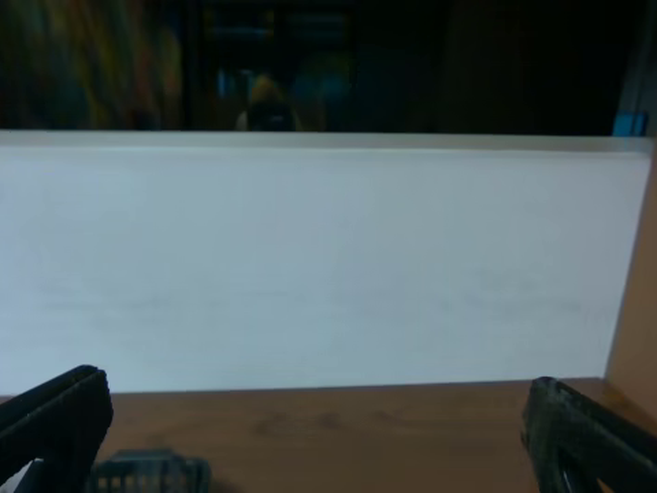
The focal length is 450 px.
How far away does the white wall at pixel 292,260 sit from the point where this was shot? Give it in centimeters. 62.2 centimeters.
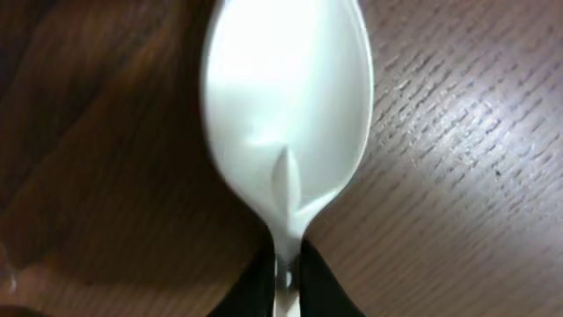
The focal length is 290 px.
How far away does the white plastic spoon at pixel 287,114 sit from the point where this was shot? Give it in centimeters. 7.7 centimeters.
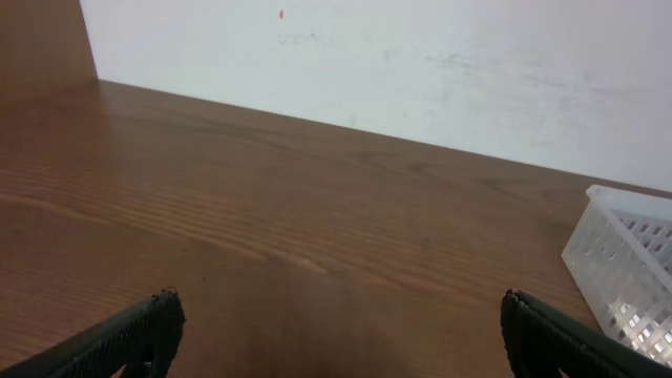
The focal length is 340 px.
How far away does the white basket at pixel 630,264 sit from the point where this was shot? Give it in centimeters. 28.1 centimeters.
